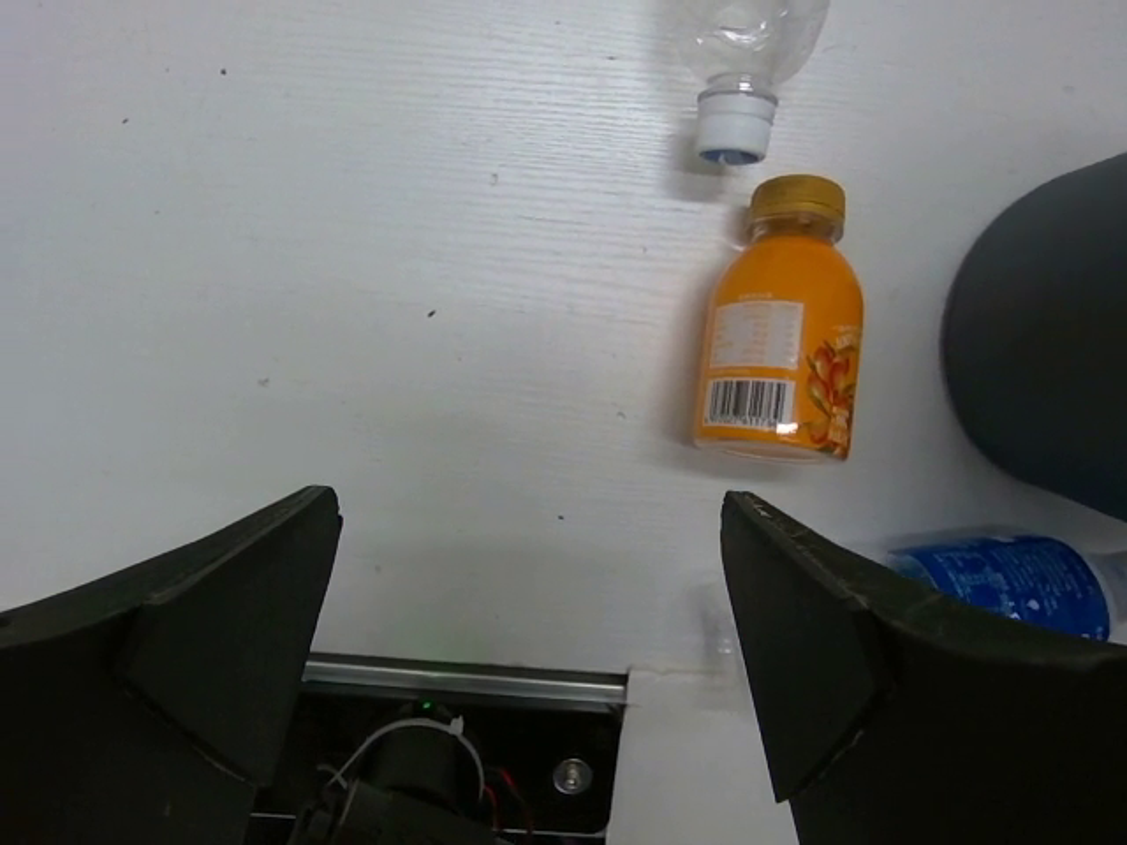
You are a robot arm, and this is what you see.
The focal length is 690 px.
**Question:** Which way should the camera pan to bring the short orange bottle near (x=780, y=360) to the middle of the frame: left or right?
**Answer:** Right

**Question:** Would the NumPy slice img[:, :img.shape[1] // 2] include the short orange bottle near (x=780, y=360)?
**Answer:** No

